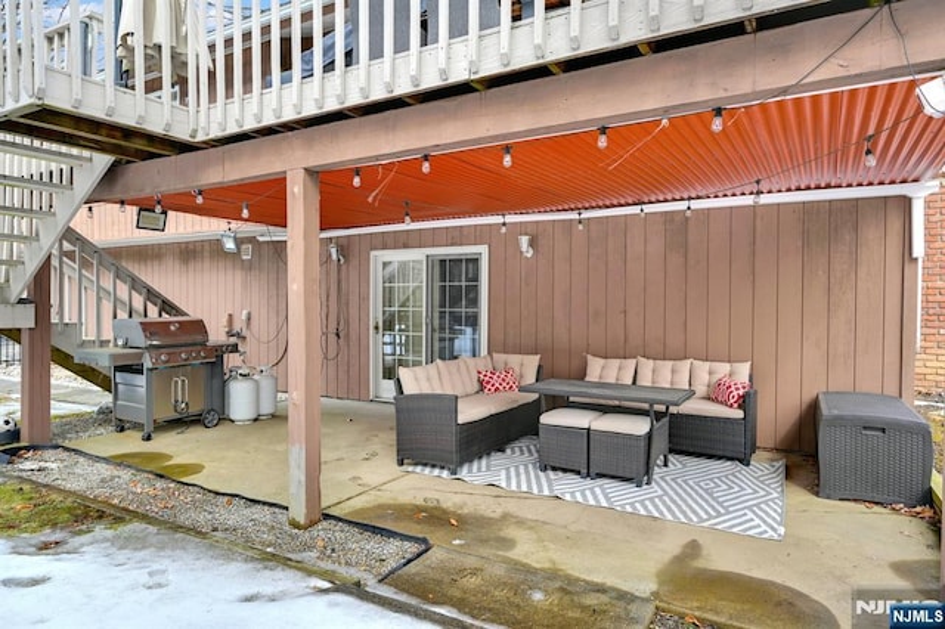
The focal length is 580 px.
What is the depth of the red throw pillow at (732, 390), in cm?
511.3
